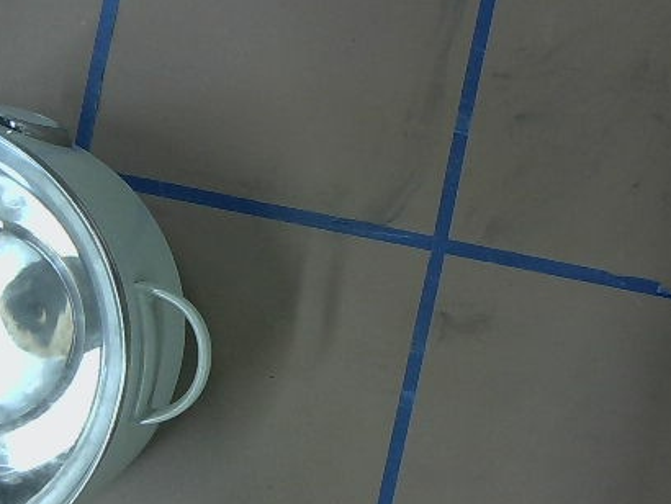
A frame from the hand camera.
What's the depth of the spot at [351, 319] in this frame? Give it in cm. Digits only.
50.9
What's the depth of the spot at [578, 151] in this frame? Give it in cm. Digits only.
50.4
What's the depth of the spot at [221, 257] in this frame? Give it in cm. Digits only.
51.1
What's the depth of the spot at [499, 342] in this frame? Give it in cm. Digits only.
50.7
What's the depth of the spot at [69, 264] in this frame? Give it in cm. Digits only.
42.1
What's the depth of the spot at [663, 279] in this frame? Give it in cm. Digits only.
50.4
